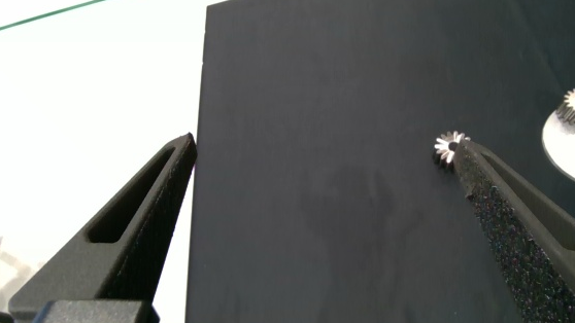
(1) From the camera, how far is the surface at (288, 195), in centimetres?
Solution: approximately 51.6 centimetres
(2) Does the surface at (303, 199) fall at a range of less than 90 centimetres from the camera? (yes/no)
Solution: yes
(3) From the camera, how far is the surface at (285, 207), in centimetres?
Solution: approximately 50.7 centimetres
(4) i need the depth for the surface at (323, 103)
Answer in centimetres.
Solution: approximately 57.7 centimetres
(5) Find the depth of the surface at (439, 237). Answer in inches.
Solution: approximately 17.1 inches
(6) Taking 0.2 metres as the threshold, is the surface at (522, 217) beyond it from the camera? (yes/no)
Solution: no
